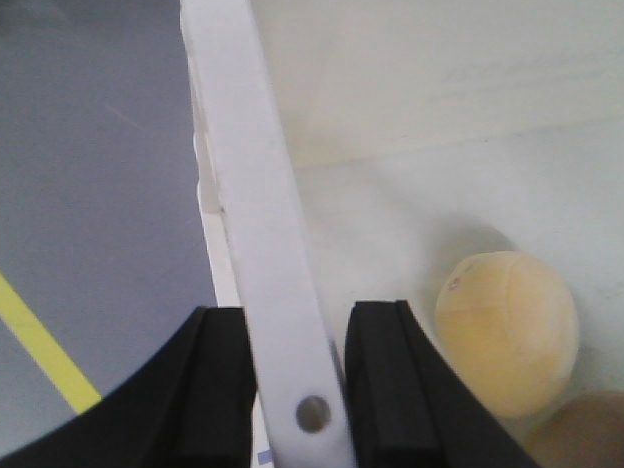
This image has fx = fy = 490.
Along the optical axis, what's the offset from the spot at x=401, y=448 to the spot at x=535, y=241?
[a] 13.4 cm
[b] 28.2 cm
[b]
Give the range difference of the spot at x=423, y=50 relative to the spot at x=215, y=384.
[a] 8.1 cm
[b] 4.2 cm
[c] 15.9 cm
[c]
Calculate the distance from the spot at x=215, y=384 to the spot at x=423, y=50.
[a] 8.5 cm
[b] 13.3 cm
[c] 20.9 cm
[c]
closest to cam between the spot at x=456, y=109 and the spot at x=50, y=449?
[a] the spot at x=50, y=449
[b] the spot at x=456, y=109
[a]
